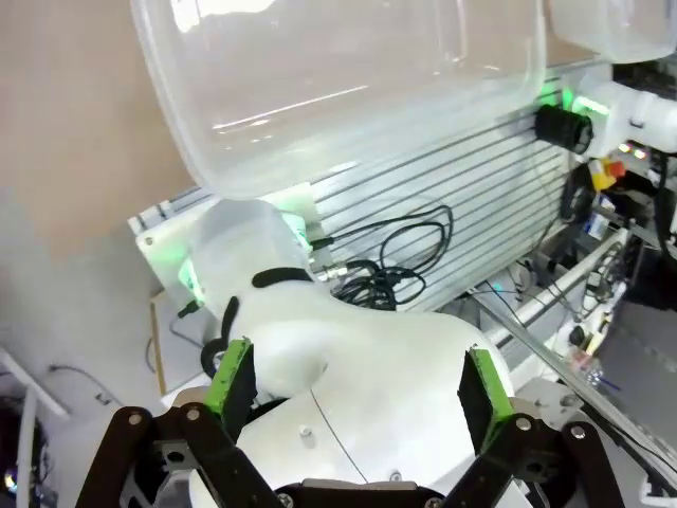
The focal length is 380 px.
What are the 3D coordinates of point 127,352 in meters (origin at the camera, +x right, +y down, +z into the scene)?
(-0.827, 0.366, 1.318)

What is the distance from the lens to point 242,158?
0.329 m

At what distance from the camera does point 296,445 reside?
0.713ft

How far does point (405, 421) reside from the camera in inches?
8.89

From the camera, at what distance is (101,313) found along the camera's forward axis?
119.2 centimetres

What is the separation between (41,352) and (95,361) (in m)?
0.234

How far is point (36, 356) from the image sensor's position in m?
1.131

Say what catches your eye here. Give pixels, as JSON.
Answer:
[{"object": "clear basket", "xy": [318, 95]}]

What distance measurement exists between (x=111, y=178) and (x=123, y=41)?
0.379ft

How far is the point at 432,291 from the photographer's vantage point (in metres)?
0.751

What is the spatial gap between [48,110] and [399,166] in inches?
19.05

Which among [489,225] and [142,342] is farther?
[142,342]

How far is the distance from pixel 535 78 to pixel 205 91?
304 millimetres

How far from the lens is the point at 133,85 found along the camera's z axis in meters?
0.255

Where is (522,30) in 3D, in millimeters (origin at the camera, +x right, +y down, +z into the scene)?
(177, -221, 294)

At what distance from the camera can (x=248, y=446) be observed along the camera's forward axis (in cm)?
22.2

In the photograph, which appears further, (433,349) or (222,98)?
(222,98)
